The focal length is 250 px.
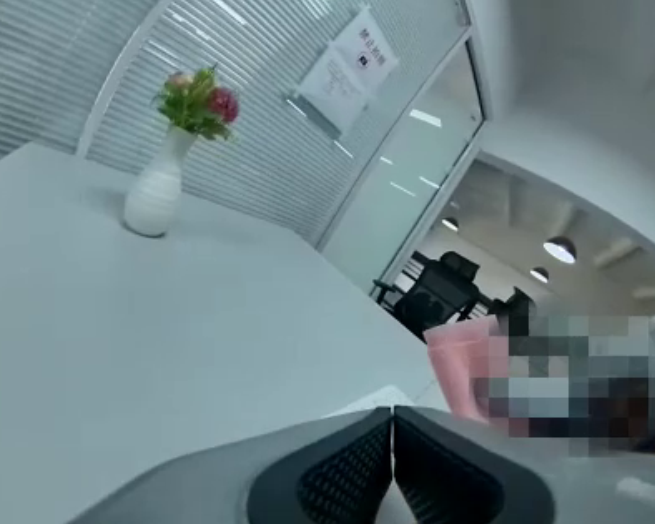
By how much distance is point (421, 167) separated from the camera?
1.78 m

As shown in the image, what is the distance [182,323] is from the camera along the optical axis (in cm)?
32.1

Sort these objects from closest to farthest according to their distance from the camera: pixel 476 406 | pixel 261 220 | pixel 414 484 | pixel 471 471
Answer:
pixel 471 471
pixel 414 484
pixel 476 406
pixel 261 220

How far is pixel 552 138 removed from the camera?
1.54 metres

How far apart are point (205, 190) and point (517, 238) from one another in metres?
4.80

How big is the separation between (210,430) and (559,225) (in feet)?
16.73

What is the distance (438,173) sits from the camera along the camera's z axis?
6.328 feet

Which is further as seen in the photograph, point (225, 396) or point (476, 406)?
point (225, 396)

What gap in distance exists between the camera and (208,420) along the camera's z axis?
8.48 inches

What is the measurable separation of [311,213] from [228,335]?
103.6cm

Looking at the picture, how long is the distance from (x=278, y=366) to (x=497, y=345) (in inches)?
11.13

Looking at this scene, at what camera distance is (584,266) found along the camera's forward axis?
2940mm

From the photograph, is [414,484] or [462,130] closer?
[414,484]

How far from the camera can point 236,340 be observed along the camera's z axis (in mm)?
348

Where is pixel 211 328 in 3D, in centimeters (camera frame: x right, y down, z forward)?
(-16.3, 8.8, 34.3)

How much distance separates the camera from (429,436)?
0.07m

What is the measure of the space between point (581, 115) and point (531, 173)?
87.2 cm

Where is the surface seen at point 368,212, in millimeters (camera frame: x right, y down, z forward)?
(268, -343, 1684)

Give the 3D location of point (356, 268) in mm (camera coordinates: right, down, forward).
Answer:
(218, 50, 1910)

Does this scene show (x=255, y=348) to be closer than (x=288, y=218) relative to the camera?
Yes

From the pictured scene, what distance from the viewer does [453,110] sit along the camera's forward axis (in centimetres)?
164.4

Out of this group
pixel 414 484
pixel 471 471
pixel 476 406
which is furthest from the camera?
pixel 476 406

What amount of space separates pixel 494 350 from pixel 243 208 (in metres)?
1.09
